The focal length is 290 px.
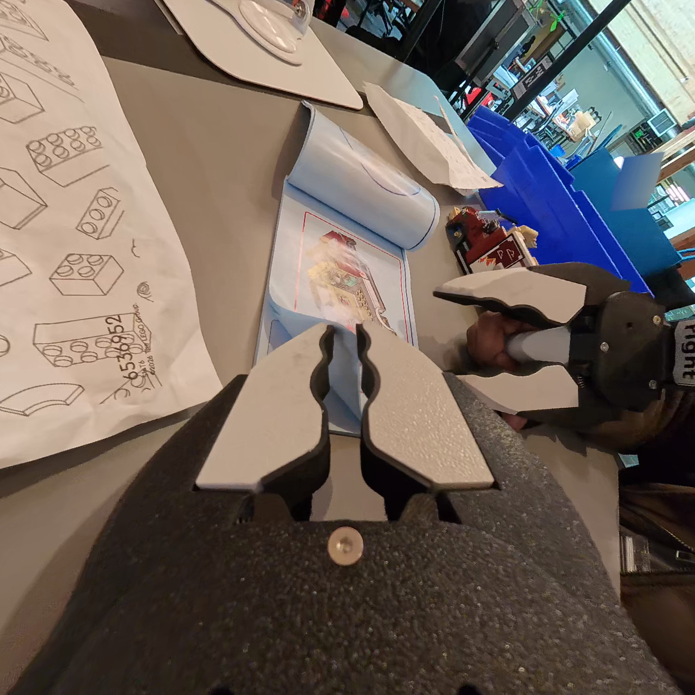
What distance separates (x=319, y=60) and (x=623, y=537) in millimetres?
657

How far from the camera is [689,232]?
134.3 centimetres

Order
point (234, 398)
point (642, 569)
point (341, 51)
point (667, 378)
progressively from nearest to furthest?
1. point (234, 398)
2. point (667, 378)
3. point (642, 569)
4. point (341, 51)

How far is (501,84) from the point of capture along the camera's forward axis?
3077mm

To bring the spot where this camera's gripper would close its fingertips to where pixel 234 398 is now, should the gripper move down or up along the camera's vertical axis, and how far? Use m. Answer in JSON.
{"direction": "down", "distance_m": 0.025}

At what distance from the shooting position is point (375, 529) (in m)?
0.052

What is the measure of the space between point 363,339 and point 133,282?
92mm

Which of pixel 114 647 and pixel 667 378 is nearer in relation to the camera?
pixel 114 647

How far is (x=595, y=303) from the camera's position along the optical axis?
180 millimetres

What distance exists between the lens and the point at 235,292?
0.171 meters

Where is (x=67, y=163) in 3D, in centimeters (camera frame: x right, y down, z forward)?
(-10.4, -6.8, 10.8)

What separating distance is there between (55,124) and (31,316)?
0.074 meters

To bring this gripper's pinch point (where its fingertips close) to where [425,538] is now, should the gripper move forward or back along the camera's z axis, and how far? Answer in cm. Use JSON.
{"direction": "back", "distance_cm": 9.4}

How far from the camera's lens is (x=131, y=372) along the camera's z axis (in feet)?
0.347

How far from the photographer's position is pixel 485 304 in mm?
176

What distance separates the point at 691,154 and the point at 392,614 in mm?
5726

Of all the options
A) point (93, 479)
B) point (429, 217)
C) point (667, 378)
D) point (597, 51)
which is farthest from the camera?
point (597, 51)

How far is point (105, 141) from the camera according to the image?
0.119m

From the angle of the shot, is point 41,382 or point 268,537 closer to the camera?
point 268,537

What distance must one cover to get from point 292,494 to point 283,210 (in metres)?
0.203

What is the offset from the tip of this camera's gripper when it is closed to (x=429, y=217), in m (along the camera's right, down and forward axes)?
(0.072, -0.104, 0.111)

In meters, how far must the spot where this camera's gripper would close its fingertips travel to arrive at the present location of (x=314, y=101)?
0.319

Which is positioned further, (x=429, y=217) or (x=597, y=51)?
(x=597, y=51)

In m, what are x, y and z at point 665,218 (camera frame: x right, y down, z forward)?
(3.619, -1.474, 3.322)

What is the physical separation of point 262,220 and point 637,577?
1.518 feet

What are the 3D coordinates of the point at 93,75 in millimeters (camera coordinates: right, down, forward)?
(-117, -125, 134)

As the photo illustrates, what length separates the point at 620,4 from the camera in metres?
1.038
